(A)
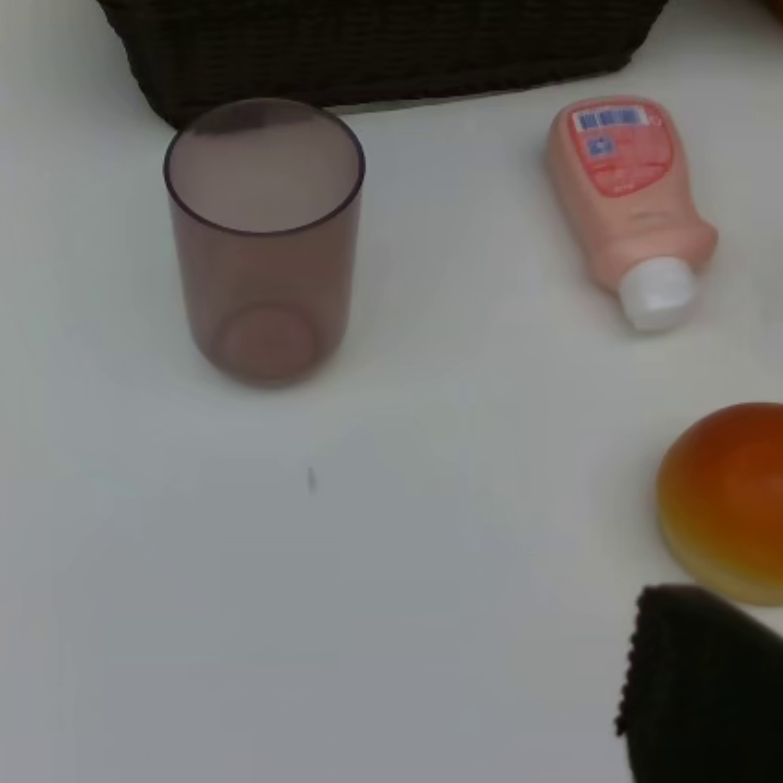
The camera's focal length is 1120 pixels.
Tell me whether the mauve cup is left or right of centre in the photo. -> left
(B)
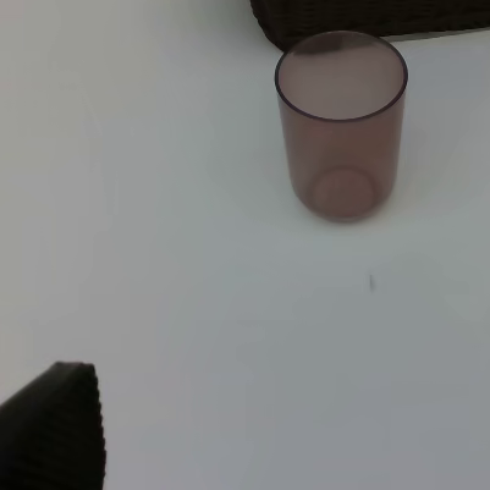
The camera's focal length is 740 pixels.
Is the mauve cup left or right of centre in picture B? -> right
